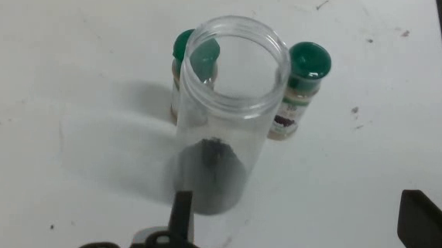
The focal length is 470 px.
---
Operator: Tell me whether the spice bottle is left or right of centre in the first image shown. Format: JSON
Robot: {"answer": "right"}
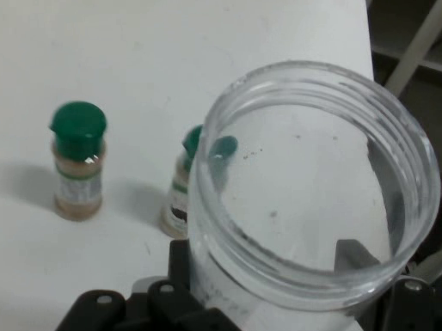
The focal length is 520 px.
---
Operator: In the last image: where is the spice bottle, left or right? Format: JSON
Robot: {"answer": "left"}
